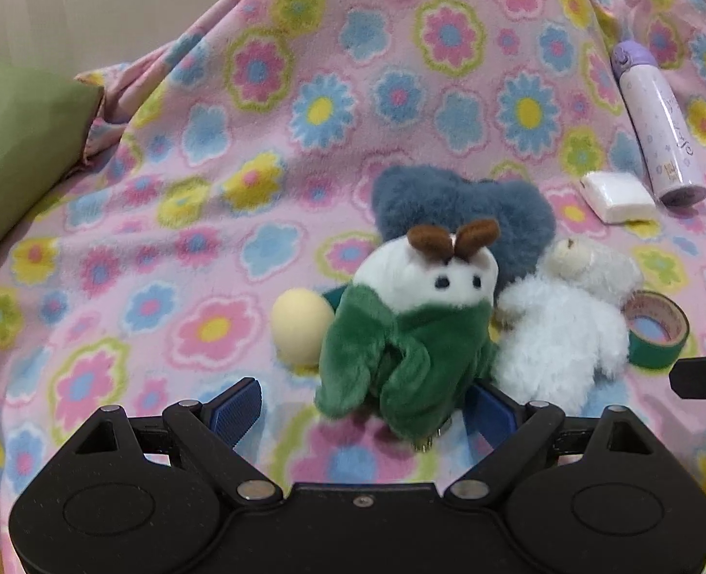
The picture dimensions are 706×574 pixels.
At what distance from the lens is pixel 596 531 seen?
0.039m

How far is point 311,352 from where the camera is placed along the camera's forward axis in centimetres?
17.3

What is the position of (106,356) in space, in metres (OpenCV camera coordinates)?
(-0.160, 0.043, 0.193)

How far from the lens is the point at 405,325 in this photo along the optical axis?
0.125 m

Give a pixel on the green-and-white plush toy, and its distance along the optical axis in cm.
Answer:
(410, 332), 12.4 cm

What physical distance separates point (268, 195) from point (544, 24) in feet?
1.025

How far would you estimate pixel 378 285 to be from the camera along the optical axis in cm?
13.0

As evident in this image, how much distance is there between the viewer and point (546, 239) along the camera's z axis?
170 millimetres

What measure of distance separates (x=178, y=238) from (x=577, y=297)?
0.275 meters

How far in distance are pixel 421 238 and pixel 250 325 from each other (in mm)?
132

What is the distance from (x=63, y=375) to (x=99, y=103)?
1.073 feet

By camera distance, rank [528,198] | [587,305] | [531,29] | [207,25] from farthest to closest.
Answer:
[207,25] → [531,29] → [528,198] → [587,305]

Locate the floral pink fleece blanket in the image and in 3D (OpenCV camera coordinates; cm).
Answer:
[167,225], at (-15.9, -5.4, 28.0)

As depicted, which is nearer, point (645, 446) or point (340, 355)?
point (645, 446)

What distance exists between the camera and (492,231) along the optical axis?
0.118m

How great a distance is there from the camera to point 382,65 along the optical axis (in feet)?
0.910

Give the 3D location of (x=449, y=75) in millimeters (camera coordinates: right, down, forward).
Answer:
(84, -188, 274)

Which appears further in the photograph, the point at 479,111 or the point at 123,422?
the point at 479,111

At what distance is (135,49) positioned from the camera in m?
0.310
